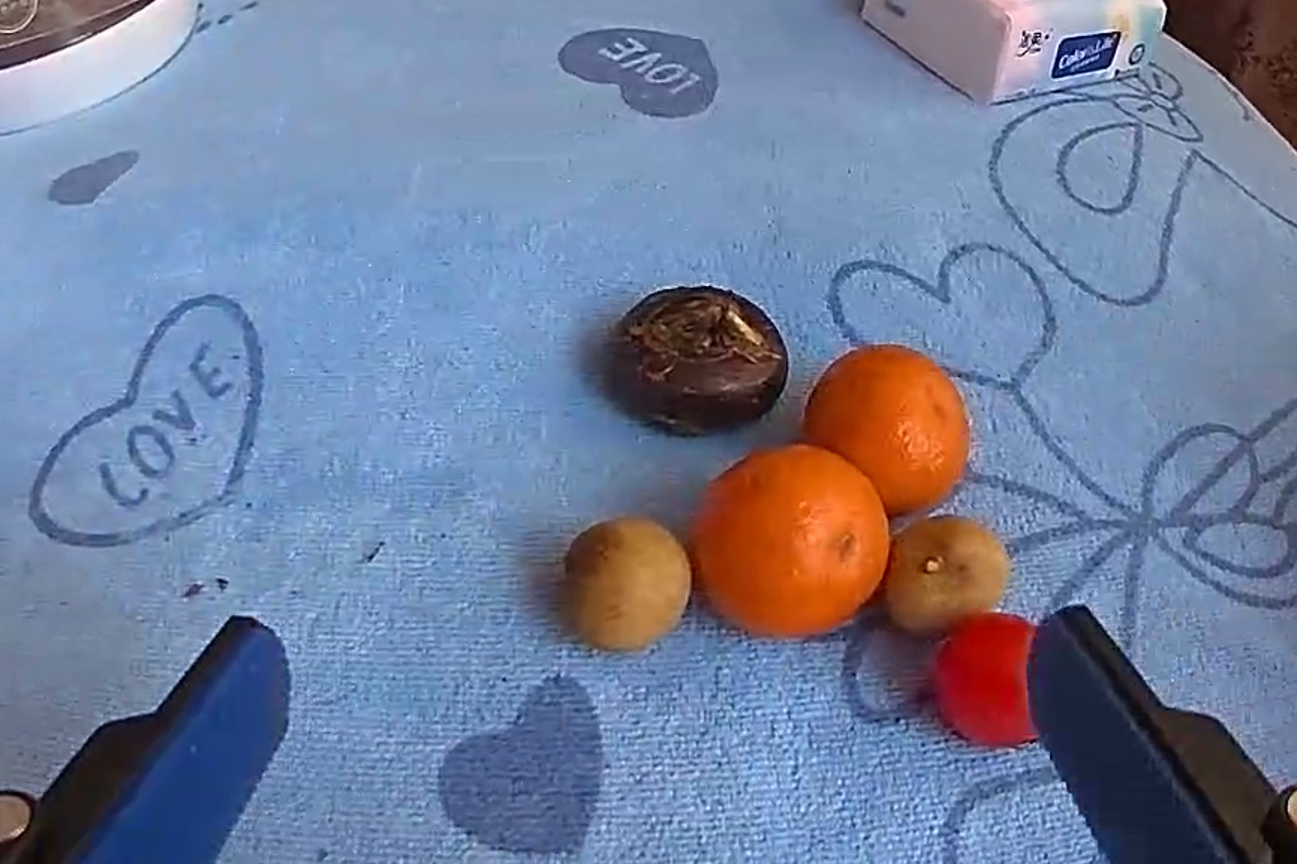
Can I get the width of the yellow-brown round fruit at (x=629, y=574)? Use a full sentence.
The real width of the yellow-brown round fruit at (x=629, y=574) is roughly 2.4 cm.
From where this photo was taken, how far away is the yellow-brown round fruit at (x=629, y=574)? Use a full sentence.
The camera is separated from the yellow-brown round fruit at (x=629, y=574) by 17.0 cm.
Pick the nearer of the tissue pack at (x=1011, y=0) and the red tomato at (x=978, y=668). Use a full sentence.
Depth-wise, of the tissue pack at (x=1011, y=0) and the red tomato at (x=978, y=668), the nearer is the red tomato.
